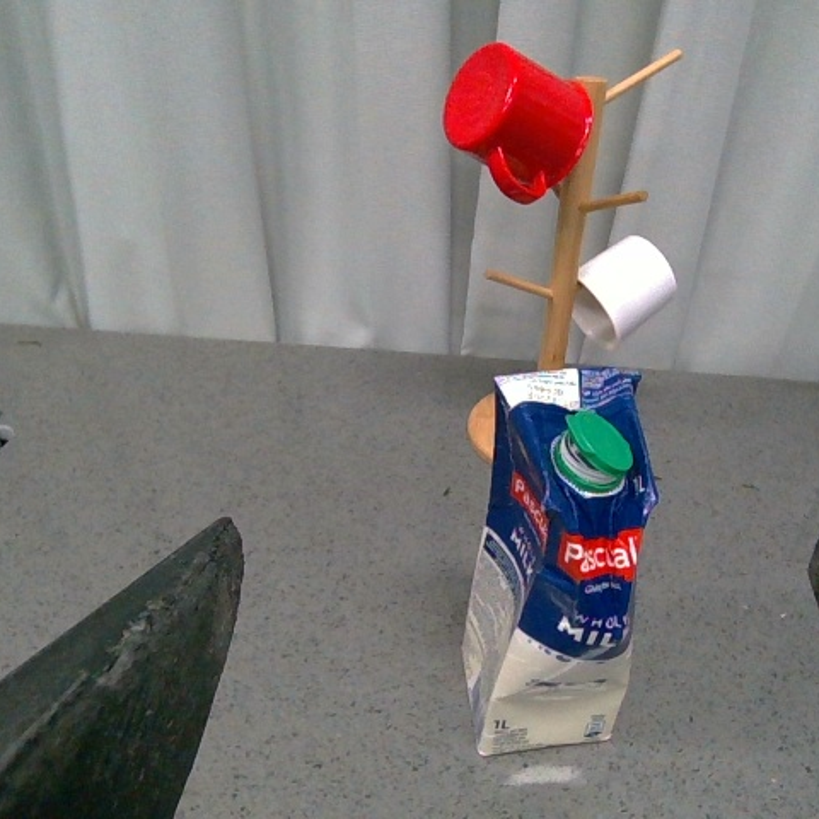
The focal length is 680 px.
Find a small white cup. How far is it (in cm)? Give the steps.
Pixel: (628, 287)
Edge pixels: (575, 320), (664, 259)
Size in the image = √((664 − 575)² + (320 − 259)²) = 108 px
Real size ≈ 8.5 cm
Distance from the camera = focal length × real size / size in the image = 680 × 8.5 / 108 = 53.5 cm
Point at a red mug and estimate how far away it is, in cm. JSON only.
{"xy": [514, 116], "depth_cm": 39.7}
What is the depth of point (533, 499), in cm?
29.3
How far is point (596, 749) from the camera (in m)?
0.367
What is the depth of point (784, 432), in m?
0.636
